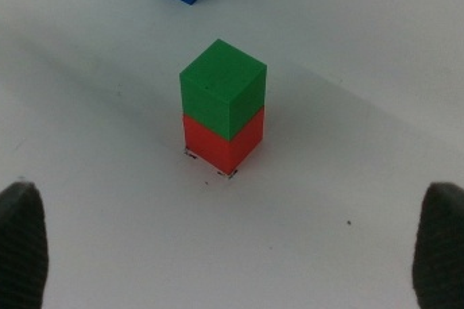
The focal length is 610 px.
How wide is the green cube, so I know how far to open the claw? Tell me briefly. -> Close to 6.9 centimetres.
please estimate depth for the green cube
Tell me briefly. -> About 46.4 centimetres from the camera.
